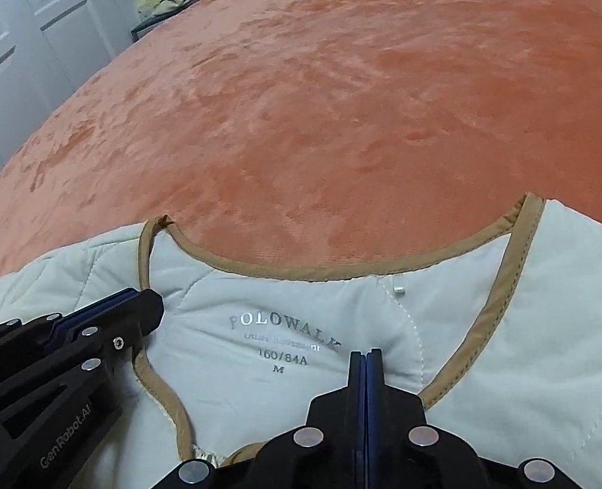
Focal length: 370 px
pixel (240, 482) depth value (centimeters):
7
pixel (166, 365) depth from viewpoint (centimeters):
13
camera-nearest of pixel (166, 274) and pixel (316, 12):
pixel (166, 274)
